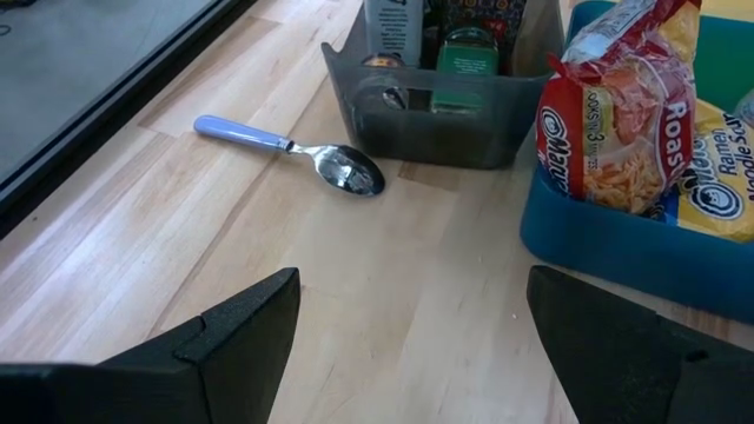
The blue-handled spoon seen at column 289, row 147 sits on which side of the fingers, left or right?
left

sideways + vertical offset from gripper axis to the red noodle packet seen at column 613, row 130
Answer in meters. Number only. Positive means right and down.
(0.081, -0.036)

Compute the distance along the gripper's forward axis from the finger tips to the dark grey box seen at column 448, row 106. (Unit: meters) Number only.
0.137

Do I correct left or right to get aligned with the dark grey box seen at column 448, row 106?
right

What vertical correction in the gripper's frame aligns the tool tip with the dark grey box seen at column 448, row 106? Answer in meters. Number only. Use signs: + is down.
-0.039

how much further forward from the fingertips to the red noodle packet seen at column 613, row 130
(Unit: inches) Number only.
2.1

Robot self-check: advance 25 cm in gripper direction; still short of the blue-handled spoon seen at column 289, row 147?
no

